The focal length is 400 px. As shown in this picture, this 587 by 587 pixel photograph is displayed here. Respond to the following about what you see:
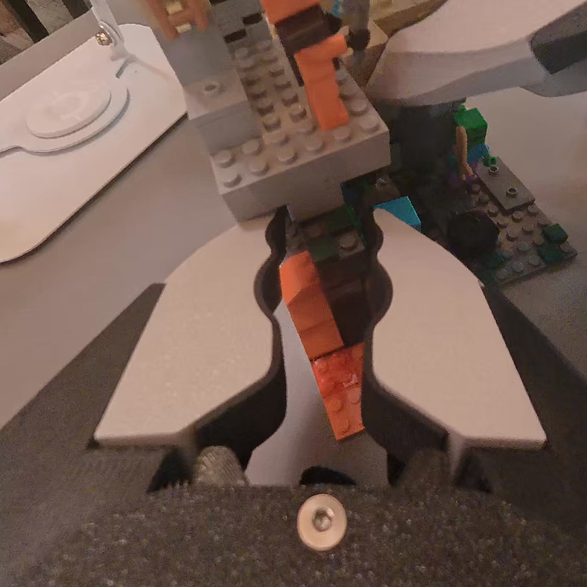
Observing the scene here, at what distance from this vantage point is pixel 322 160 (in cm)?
10.4

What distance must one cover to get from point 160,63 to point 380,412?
34.2cm

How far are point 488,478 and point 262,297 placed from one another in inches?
2.23

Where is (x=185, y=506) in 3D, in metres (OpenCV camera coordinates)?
(-0.013, 0.026, 0.055)

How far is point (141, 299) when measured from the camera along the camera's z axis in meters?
0.092

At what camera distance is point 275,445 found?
0.170m

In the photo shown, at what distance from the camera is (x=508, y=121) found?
0.704ft

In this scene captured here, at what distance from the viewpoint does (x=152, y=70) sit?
31.4cm

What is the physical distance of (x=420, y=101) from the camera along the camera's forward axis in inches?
4.24

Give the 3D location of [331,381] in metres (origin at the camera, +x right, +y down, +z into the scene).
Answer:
(0.017, 0.033, 0.167)

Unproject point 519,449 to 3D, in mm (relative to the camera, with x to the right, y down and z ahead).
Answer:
(35, 23, 62)

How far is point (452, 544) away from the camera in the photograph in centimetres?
5.0

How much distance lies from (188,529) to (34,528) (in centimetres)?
2.1

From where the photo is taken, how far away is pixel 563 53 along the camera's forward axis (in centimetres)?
7.6

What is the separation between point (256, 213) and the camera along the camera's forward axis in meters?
0.114
